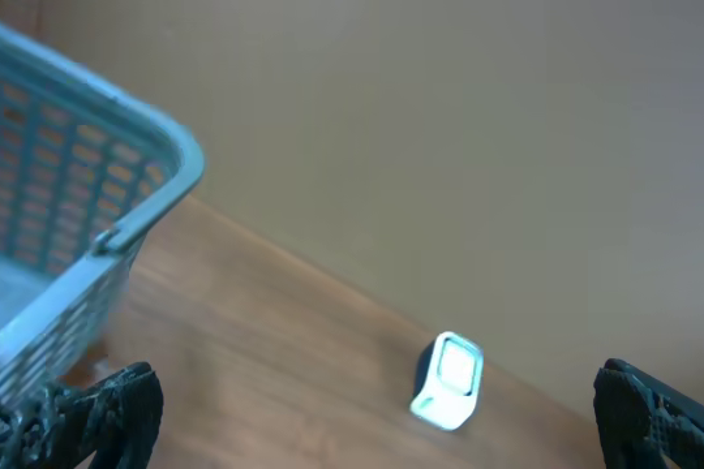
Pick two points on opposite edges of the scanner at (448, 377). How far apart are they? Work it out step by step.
Actual size ≈ 14.6 cm
Opposite edges: (439, 426), (457, 334)
Apparent size = √((457 - 439)² + (426 - 334)²) = 94 px
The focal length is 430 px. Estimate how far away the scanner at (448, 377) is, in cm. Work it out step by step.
Depth = focal length · actual size / apparent size = 430 · 14.6 / 94 = 66.8 cm
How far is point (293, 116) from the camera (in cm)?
64.7
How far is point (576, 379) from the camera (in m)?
0.842
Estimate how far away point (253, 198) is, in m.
0.733
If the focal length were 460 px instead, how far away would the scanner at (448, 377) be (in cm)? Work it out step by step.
Depth = focal length · actual size / apparent size = 460 · 14.6 / 94 = 71.4 cm
